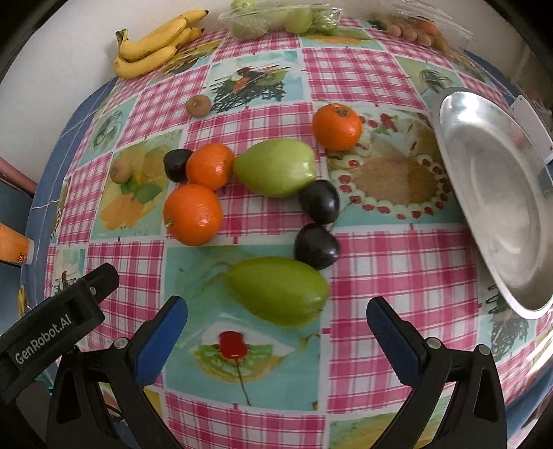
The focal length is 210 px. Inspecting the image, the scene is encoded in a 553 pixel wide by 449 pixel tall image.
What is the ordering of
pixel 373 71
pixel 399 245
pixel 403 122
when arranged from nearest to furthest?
pixel 399 245, pixel 403 122, pixel 373 71

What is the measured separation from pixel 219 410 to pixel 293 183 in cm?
16.1

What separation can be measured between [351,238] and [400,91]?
177 mm

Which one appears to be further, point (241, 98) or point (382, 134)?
point (241, 98)

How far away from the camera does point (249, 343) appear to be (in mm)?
121

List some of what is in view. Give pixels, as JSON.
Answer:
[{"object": "metal tray", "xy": [498, 193]}]

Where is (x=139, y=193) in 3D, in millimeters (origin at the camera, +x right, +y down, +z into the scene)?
(-129, -41, 170)

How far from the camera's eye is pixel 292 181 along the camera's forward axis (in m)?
0.117

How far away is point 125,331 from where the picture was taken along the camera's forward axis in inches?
5.37

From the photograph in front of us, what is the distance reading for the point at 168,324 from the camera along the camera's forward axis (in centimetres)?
8.1

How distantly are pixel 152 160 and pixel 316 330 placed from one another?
0.207m

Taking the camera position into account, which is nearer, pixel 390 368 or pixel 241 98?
pixel 390 368

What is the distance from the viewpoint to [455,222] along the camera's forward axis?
4.63 inches

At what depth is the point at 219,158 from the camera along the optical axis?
129 millimetres

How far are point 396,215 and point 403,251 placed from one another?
0.083 feet

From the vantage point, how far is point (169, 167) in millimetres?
144

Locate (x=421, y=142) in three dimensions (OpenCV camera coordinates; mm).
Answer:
(126, -82, 137)

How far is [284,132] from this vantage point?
0.158 m
